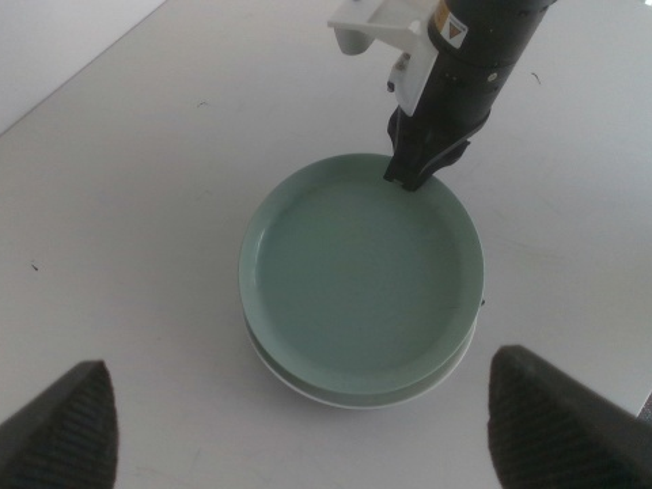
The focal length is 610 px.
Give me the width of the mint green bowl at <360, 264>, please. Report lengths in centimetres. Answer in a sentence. The mint green bowl at <360, 264> measures 17.2 centimetres across.
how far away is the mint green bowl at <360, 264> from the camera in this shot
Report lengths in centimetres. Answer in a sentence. The depth of the mint green bowl at <360, 264> is 45.9 centimetres.
